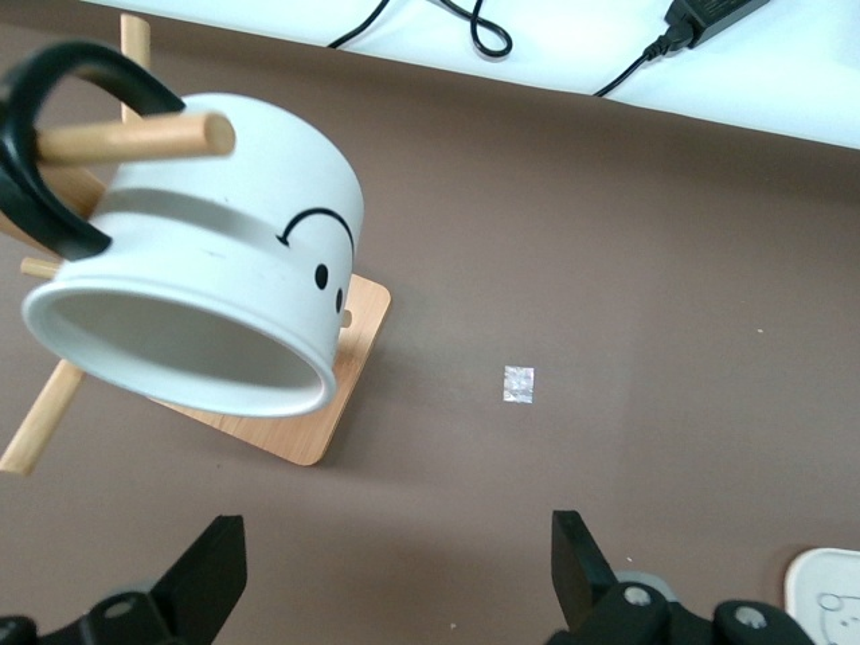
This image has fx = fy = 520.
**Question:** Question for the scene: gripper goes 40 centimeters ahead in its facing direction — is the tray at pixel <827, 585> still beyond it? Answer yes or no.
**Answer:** no

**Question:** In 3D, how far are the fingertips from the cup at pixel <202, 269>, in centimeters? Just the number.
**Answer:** 9.7

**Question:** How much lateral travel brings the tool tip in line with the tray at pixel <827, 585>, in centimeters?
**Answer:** right 31.7

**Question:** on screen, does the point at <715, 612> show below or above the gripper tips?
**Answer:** below

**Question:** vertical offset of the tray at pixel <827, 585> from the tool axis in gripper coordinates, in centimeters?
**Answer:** down 15.9

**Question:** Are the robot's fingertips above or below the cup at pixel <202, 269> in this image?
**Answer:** below

